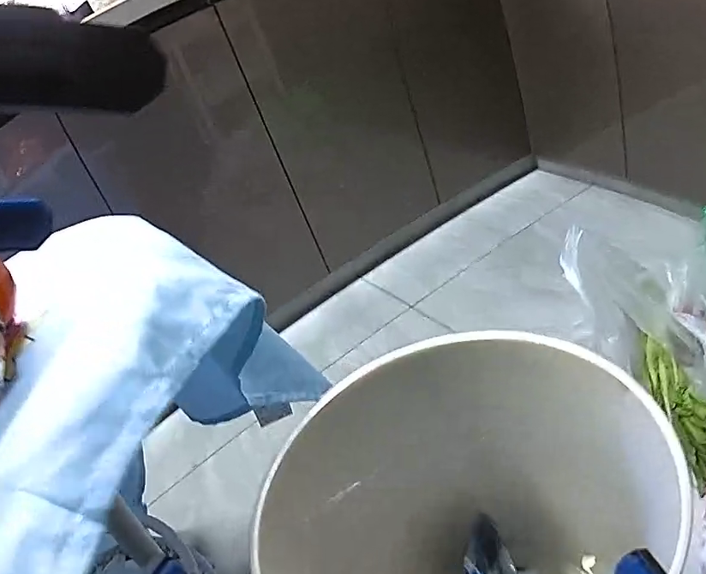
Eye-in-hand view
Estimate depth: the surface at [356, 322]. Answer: 45 in
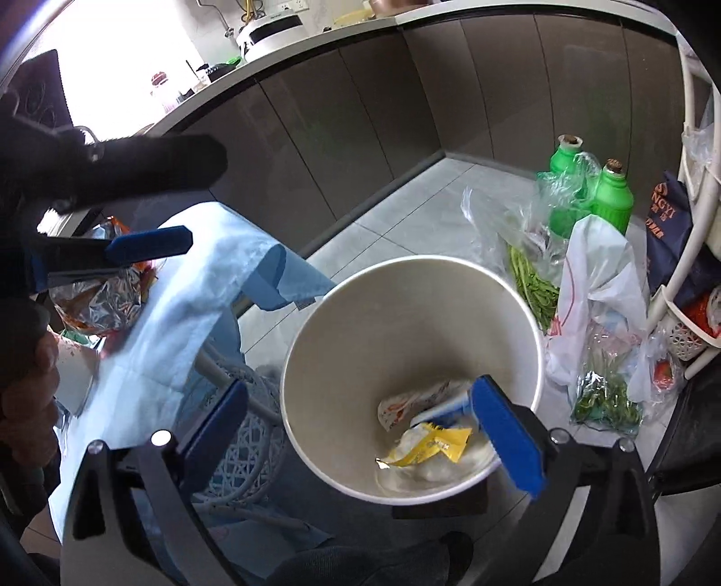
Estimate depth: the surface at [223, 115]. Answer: 26 in
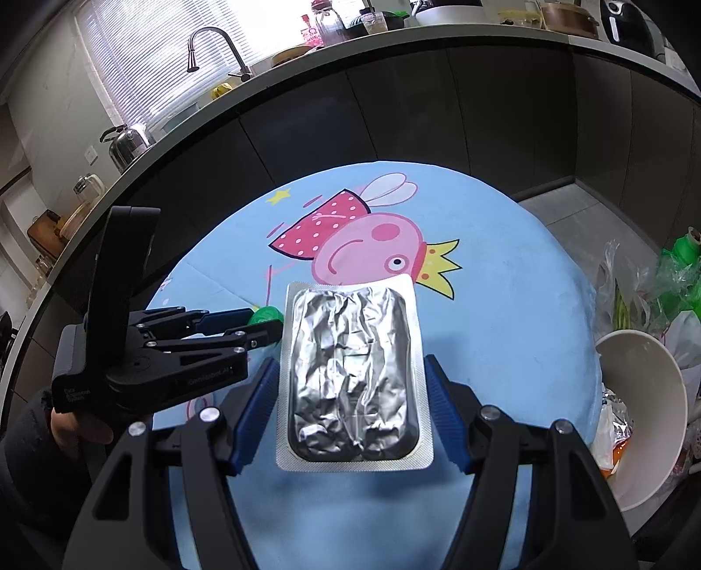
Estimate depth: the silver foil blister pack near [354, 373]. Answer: 4 in
